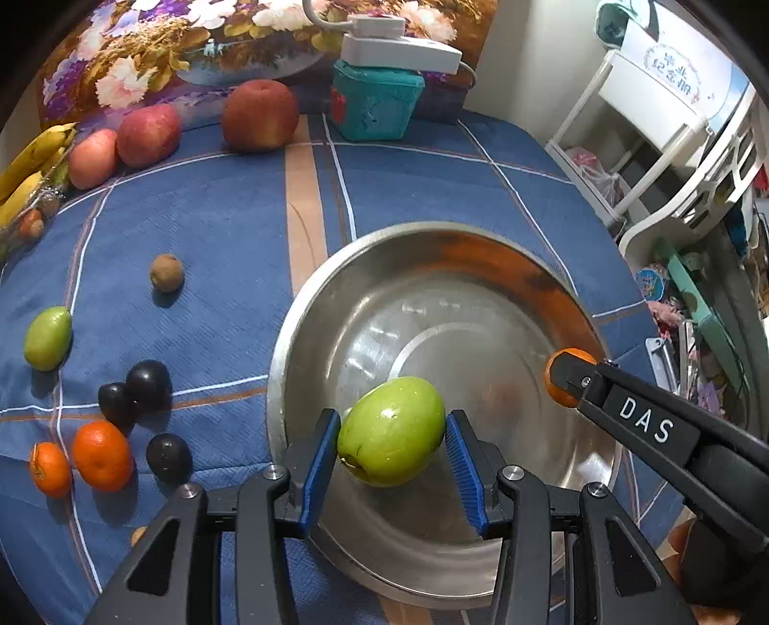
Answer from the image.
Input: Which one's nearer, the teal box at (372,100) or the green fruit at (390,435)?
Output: That would be the green fruit.
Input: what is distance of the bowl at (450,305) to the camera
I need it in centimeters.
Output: Approximately 20.0 centimeters.
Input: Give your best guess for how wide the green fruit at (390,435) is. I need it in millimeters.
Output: I'd say 47 millimeters.
